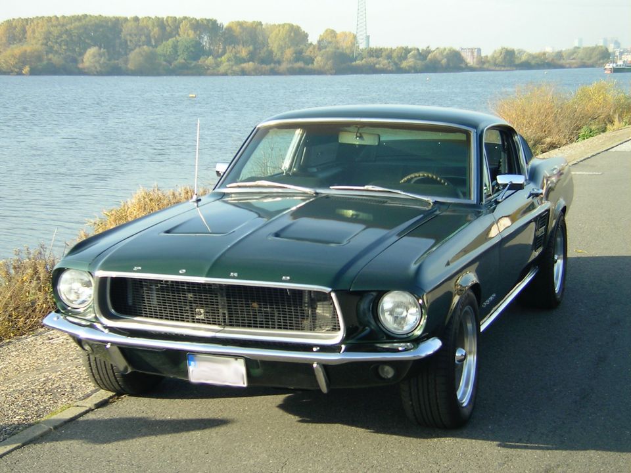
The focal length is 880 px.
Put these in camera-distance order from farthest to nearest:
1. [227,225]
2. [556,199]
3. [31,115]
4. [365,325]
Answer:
[31,115]
[556,199]
[227,225]
[365,325]

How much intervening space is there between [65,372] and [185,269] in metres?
1.73

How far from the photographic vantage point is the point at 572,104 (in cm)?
2680

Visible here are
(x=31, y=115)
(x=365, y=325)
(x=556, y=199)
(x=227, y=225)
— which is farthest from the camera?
(x=31, y=115)

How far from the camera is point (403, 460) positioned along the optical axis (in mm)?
4188

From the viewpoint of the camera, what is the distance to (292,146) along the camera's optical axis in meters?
6.13

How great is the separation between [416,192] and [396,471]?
195 centimetres

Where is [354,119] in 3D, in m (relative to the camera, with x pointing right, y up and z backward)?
(0.26, 0.78, -5.90)

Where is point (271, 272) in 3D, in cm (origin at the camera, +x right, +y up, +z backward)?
(-21, -17, -410)

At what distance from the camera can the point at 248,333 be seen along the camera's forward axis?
13.7 feet

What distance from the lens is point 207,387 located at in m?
5.20

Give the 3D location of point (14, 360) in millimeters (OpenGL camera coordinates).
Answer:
(-2006, -825, -5891)

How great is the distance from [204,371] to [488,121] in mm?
2911

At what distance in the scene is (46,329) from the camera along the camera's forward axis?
22.2 feet

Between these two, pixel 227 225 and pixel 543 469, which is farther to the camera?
pixel 227 225

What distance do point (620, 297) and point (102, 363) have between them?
4381 mm

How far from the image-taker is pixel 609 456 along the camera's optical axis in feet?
13.9

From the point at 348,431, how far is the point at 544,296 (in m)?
2.77

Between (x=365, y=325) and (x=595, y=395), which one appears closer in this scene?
(x=365, y=325)

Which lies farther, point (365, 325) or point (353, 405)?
point (353, 405)

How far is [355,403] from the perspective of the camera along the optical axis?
4961 mm

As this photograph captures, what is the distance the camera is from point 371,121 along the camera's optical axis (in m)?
5.86

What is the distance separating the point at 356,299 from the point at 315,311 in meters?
0.22
